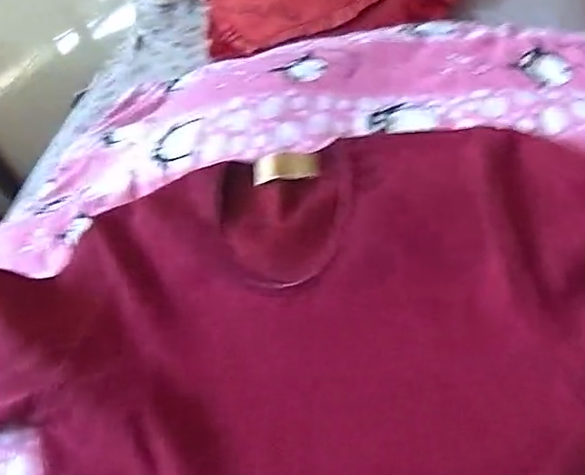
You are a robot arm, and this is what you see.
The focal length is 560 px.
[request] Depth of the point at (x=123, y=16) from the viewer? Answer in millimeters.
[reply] Roughly 1380 millimeters.
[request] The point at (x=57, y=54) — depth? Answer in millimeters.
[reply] Roughly 1485 millimeters.
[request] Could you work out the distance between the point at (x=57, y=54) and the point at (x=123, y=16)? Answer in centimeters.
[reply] Roughly 25.5 centimeters.
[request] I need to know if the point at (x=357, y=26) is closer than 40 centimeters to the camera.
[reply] No.
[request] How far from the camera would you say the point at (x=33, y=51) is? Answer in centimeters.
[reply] Roughly 147.6 centimeters.
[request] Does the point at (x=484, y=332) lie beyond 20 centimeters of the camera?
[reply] Yes.
